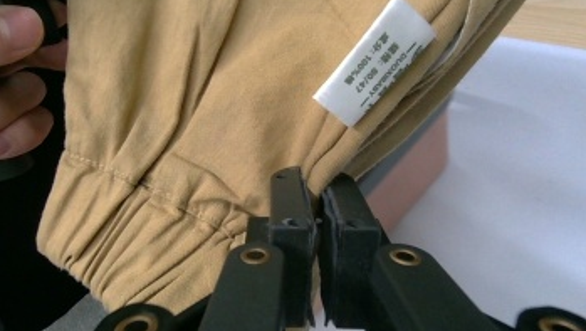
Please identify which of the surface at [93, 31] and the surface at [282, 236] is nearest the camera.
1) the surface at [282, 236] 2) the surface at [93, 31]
1
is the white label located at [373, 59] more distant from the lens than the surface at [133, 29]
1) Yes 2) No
2
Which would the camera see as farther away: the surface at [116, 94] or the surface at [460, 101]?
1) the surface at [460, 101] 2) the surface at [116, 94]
1
